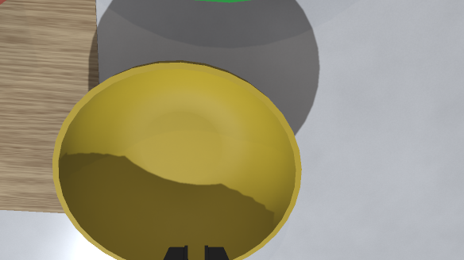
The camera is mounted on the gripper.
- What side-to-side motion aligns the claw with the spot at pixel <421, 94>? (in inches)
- Best guess: 5 in to the right.
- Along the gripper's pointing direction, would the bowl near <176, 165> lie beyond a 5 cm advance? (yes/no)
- Yes
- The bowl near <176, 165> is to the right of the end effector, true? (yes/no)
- No
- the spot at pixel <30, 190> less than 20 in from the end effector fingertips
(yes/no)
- Yes
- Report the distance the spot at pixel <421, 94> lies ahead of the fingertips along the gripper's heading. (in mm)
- Roughly 105 mm ahead of the tips.
